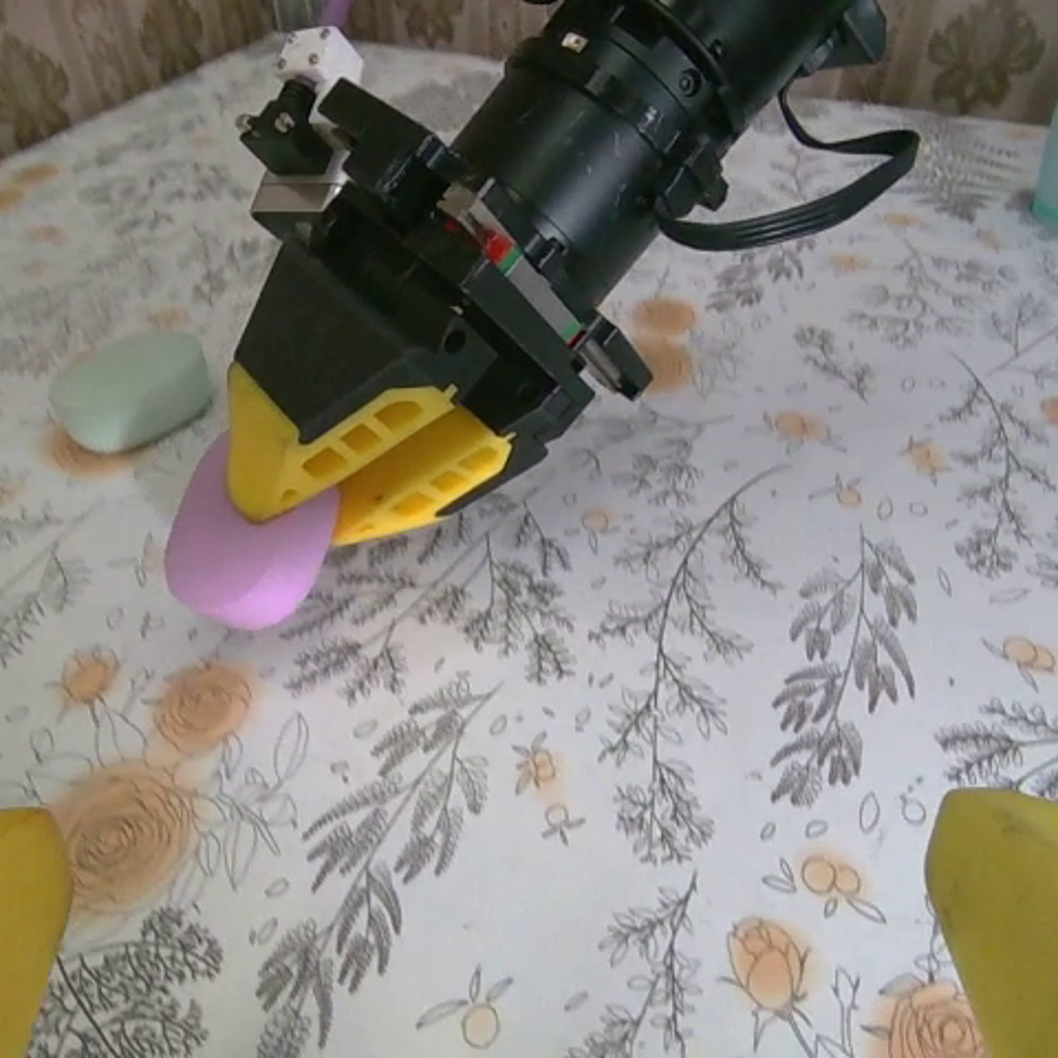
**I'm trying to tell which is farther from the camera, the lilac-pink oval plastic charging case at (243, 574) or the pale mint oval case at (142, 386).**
The pale mint oval case.

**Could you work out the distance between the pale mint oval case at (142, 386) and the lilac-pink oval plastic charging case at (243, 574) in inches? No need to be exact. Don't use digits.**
Five inches.

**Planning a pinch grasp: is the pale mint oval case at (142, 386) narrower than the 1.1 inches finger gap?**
No.

